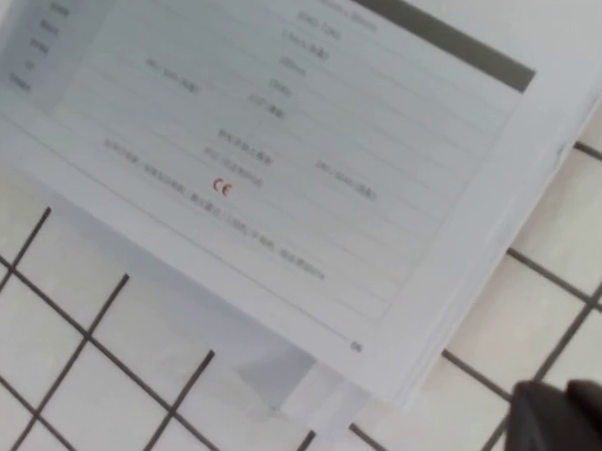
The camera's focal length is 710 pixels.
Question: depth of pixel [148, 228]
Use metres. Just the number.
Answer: 0.280

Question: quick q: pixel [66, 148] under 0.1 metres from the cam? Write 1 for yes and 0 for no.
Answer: 0

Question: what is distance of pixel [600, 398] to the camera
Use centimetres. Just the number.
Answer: 10.8

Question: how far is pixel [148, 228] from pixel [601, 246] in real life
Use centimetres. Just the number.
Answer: 16.3

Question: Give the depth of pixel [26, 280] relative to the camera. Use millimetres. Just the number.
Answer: 307

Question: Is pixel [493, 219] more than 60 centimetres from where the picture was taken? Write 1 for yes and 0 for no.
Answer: 0

